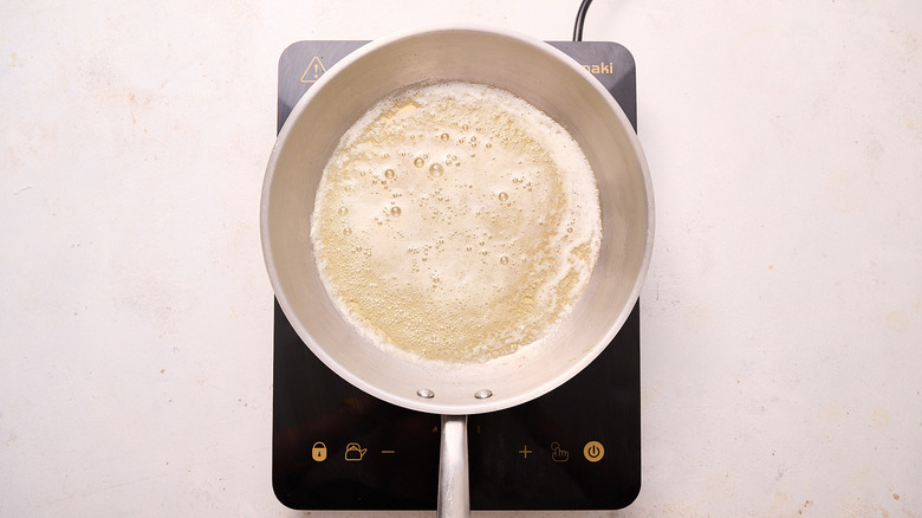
Query: I'm wondering whether the melted butter is less wide than 0.4 metres.
Result: yes
Query: For this image, determine the depth of the melted butter. (in m) Digits only.
Result: 0.53
